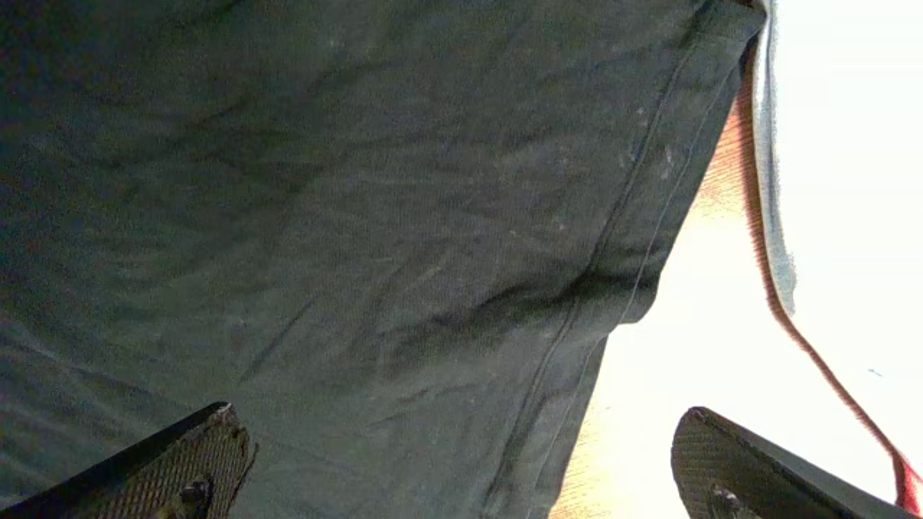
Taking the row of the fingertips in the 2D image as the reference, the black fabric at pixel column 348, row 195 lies above it.
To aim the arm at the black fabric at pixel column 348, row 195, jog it 5.5 cm to the left and 0.4 cm up.
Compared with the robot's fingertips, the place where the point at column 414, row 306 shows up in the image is higher.
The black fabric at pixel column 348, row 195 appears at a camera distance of 23.0 cm.
